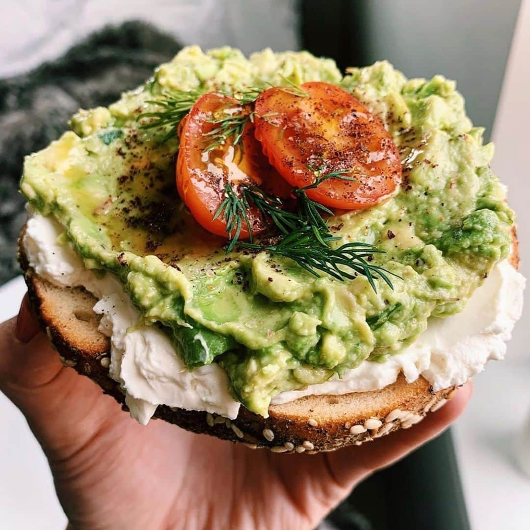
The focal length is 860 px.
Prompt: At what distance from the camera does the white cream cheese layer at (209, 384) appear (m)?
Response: About 0.180 m.

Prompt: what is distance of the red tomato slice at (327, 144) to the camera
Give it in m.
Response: The depth is 0.189 m.

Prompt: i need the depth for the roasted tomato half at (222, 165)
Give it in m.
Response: About 0.190 m from the camera.

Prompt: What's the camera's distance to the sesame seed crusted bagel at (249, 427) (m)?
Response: About 0.196 m.

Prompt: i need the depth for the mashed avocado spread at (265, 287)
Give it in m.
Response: Looks like 0.173 m.

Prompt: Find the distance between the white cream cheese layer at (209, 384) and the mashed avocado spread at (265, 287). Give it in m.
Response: approx 0.024 m

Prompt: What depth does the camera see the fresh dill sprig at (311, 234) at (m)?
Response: Roughly 0.182 m from the viewpoint.

